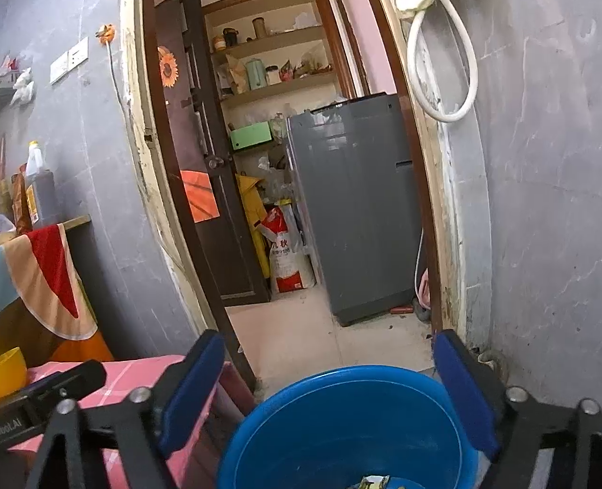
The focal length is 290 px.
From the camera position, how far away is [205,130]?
1394mm

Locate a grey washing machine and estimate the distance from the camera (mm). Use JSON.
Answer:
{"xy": [359, 202], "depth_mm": 1037}

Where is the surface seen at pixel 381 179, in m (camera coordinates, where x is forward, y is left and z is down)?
(1.020, -0.292, -0.238)

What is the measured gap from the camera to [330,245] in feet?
3.519

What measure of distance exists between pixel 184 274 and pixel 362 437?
0.575 meters

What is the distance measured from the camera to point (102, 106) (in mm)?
590

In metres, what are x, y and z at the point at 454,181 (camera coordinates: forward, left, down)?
(0.639, -0.377, -0.161)

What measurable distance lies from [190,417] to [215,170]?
4.872ft

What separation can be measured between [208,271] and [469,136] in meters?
0.818

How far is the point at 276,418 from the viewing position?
0.323m

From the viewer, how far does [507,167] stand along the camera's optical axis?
0.521m

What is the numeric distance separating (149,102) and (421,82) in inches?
27.57

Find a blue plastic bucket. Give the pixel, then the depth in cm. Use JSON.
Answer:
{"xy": [283, 430], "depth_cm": 32.5}

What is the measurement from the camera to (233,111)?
5.936 ft

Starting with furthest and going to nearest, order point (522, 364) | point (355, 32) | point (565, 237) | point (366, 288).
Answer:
point (355, 32)
point (366, 288)
point (522, 364)
point (565, 237)

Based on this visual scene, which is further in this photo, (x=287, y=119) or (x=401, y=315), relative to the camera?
(x=401, y=315)

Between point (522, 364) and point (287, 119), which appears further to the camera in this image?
point (287, 119)

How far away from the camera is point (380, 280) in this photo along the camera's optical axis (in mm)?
1117

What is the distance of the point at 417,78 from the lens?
0.464 meters
